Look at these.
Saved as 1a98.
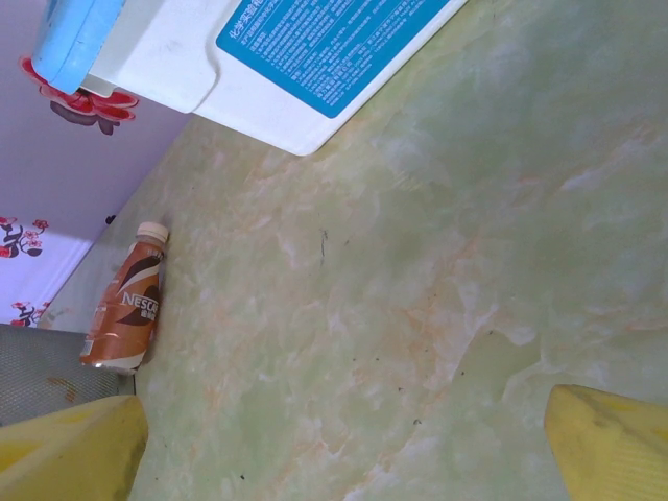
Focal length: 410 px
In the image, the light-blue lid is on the left.
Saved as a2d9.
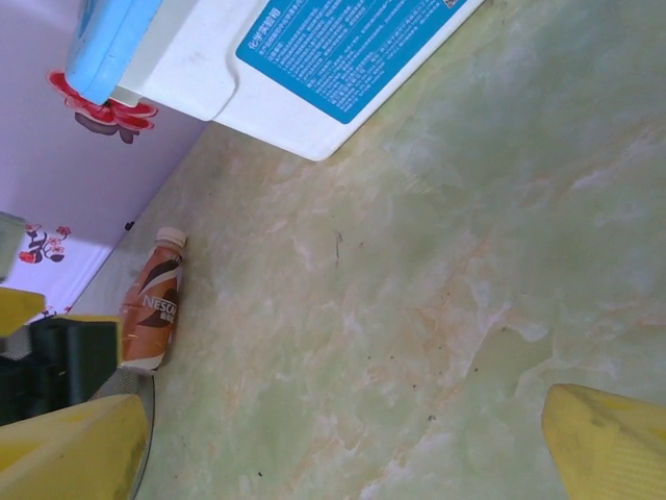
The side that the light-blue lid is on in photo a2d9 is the left.
